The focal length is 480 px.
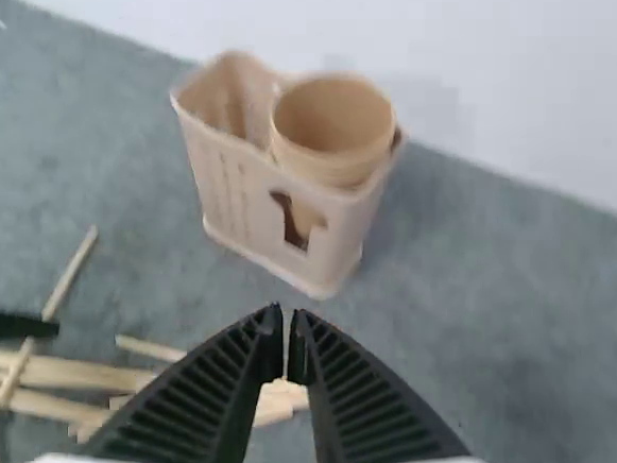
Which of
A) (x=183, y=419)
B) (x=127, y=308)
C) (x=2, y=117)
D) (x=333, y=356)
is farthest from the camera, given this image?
(x=2, y=117)

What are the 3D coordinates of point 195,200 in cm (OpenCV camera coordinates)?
(-11.0, -3.0, 46.8)

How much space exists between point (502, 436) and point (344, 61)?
37.1 centimetres

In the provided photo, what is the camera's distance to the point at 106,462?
0.243 ft

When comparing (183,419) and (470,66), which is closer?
(183,419)

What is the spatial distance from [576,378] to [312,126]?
11.29 inches

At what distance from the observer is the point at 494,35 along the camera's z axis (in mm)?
417

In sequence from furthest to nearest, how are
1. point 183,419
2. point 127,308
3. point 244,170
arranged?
point 127,308 > point 244,170 > point 183,419

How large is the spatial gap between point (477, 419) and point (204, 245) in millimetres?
269

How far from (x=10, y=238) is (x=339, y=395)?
17.30 inches

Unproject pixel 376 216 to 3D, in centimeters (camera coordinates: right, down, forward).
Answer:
(6.5, -1.5, 46.1)

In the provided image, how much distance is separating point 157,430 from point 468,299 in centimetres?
37.2

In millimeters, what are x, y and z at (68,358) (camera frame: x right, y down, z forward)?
(-192, 101, 383)

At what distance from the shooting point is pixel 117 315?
403 millimetres

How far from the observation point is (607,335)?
0.406 meters

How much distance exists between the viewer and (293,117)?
32.9 cm

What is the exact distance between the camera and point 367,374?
0.103 meters

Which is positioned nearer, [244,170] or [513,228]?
[244,170]

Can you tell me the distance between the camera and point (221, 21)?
526 mm

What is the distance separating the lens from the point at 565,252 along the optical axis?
44.6cm

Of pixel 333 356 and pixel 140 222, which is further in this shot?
pixel 140 222

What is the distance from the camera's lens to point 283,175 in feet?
0.994

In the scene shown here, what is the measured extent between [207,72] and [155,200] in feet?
0.541
